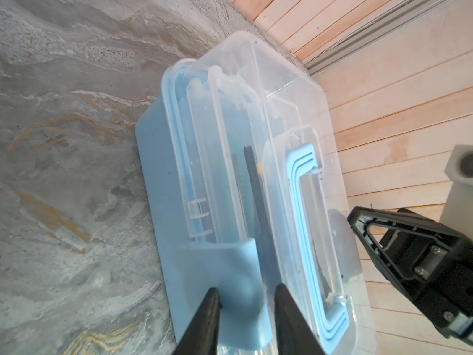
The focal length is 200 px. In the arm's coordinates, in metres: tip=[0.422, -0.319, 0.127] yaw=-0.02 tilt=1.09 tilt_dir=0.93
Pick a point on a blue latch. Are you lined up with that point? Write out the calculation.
Blue latch: at (224, 277)
Spot straight below the gripper: (245, 298)
Offset right in the picture ≈ -0.008 m
Offset up in the picture ≈ 0.009 m
Picture right, in the arm's axes = (cos(yaw), sin(yaw)) = (cos(-0.02), sin(-0.02)) = (1.000, -0.020)
Picture up, in the arm's axes = (-sin(yaw), cos(yaw)) = (0.020, 1.000)
Move = offset right · picture right + offset up · picture up = -0.008 · (1.000, -0.020) + 0.009 · (0.020, 1.000) = (-0.008, 0.009) m
Target = tip + move = (0.422, -0.319) + (-0.008, 0.009) = (0.414, -0.310) m
Length of the move = √((-0.008)² + 0.009²) = 0.012 m
Lined up (within 0.02 m)? 0.012 < 0.02, so yes
